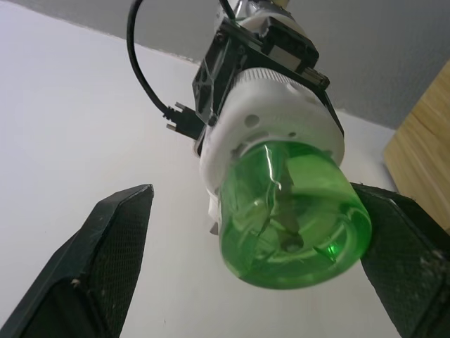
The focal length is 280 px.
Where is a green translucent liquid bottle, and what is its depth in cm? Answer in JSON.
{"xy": [296, 228], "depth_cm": 8.4}
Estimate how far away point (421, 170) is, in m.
0.39
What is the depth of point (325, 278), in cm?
8.4
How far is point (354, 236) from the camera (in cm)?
7.9
